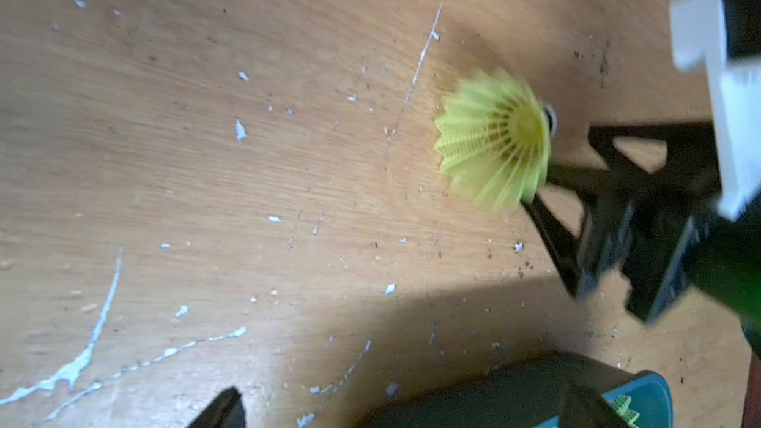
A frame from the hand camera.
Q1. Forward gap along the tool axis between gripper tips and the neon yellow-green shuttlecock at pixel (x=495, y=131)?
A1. About 16.5 centimetres.

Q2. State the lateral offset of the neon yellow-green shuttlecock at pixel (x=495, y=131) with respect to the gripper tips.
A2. Right: 6.1 centimetres.

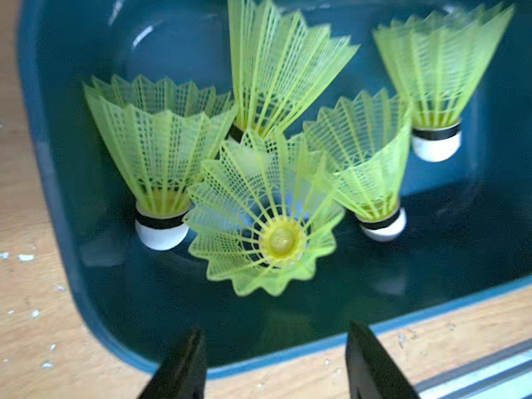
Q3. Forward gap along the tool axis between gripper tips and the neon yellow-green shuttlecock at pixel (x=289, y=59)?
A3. About 9.0 centimetres.

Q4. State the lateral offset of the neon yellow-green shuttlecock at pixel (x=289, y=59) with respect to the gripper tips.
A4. Right: 1.1 centimetres.

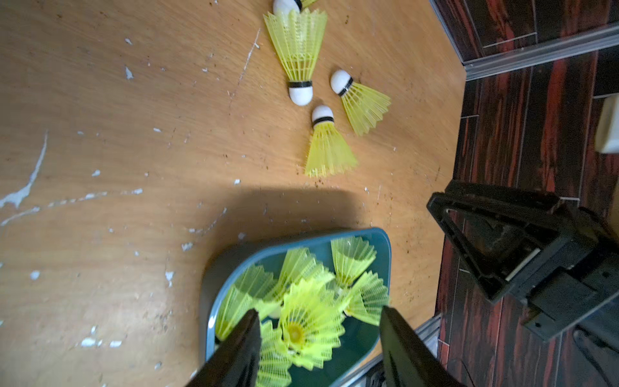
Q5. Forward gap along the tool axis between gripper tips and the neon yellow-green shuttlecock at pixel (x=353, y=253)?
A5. About 16.5 centimetres.

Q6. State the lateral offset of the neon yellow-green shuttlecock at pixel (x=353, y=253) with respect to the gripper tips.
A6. Right: 5.2 centimetres.

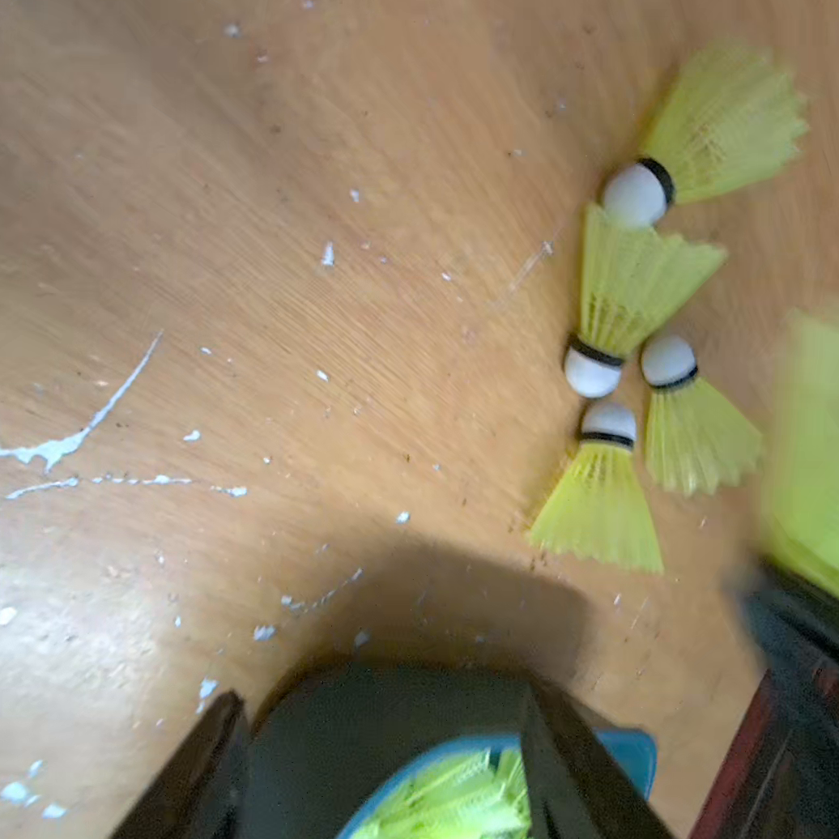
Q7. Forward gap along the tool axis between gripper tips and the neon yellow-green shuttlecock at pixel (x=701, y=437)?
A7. About 20.3 centimetres.

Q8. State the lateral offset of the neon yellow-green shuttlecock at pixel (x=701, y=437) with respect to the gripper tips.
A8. Right: 18.5 centimetres.

